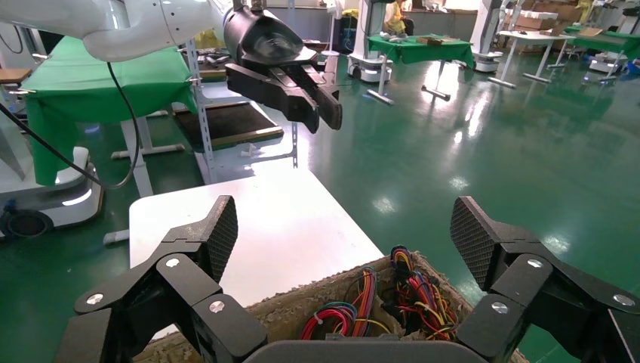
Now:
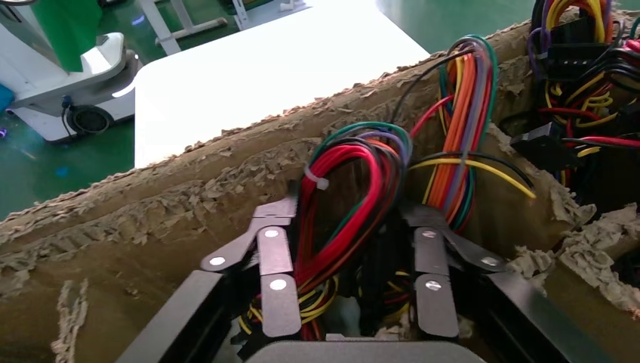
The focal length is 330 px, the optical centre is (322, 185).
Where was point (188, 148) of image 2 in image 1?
[263, 300]
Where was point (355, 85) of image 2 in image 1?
[327, 277]
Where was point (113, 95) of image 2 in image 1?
[63, 203]
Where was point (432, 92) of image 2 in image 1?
[355, 281]
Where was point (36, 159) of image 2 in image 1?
out of view
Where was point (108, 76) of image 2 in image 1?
[65, 187]
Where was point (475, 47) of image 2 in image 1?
[369, 269]
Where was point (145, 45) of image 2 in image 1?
[97, 156]
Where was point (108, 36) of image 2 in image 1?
[74, 151]
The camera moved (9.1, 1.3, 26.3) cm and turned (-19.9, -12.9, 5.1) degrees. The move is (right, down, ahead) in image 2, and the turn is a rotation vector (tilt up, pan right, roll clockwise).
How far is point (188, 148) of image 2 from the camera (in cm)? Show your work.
Match in image 1: (263, 300)
Lens distortion: small
Corrected for the turn = (263, 300) rotated by (19.9, 12.9, -5.1) degrees = (345, 181)
Disparity in x = 345 − 188 = 157 px
Pixels from centre = 345 − 322 = 23 px
Depth = (focal length × move right − pixels from centre × move ahead) ÷ disparity = (330 × 9.1 − 23 × 26.3) ÷ 157 = (3003 − 604.9) ÷ 157 = 2398.1 ÷ 157 = 15.3 cm
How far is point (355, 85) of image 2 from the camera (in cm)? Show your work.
Match in image 1: (327, 277)
Lens distortion: small
Corrected for the turn = (327, 277) rotated by (19.9, 12.9, -5.1) degrees = (405, 157)
Disparity in y = 157 − 85 = 72 px
Pixels from centre = 157 − 185 = -28 px
Depth = (focal length × move down − pixels from centre × move ahead) ÷ disparity = (330 × 1.3 − (-28) × 26.3) ÷ 72 = (429 − (-736.4)) ÷ 72 = 1165.4 ÷ 72 = 16.2 cm
